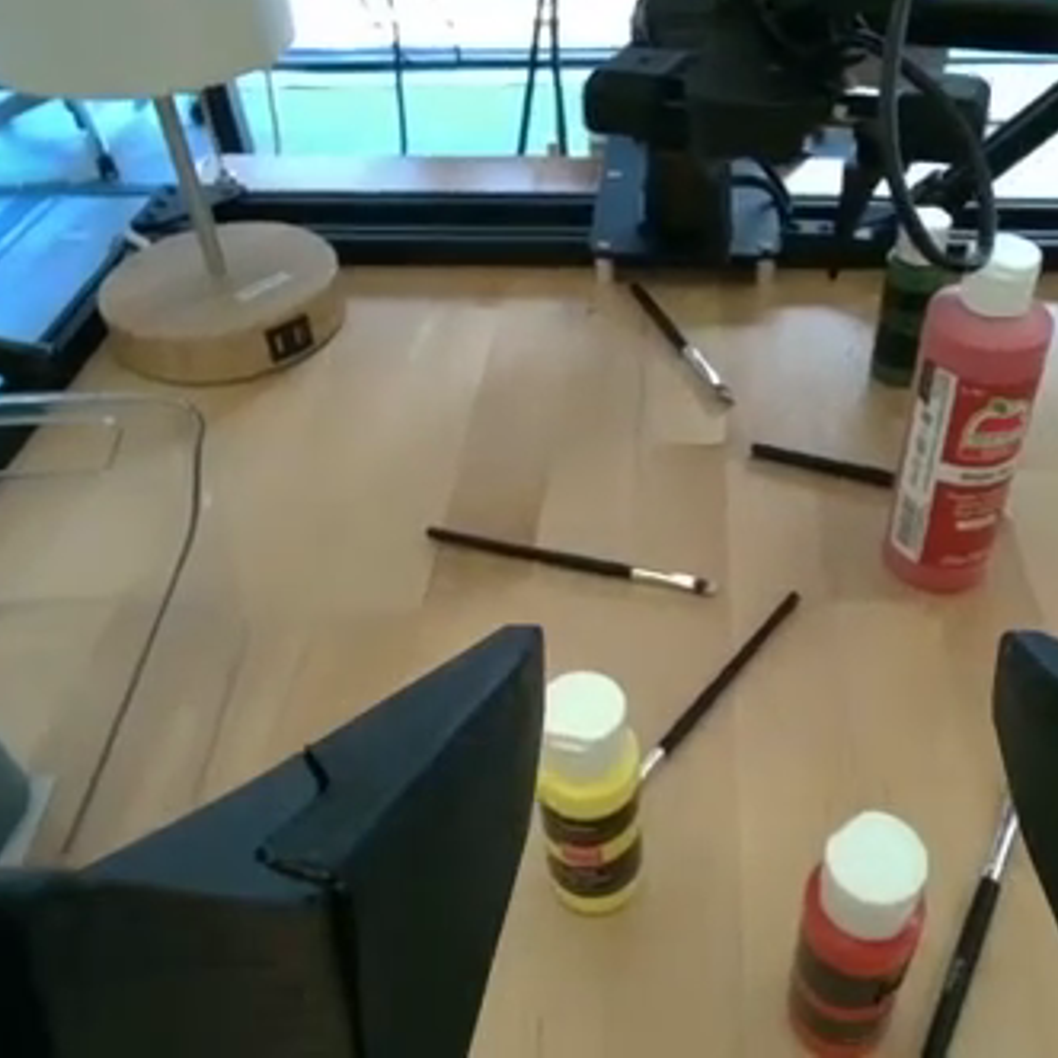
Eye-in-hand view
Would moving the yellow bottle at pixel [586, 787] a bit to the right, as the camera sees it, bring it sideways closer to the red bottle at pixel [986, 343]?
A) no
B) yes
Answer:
B) yes
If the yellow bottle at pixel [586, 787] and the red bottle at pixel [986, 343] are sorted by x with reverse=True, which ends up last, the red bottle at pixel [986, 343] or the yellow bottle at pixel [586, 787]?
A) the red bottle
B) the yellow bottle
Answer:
B) the yellow bottle
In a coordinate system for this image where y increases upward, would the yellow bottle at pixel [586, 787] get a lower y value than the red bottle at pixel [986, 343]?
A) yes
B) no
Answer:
A) yes
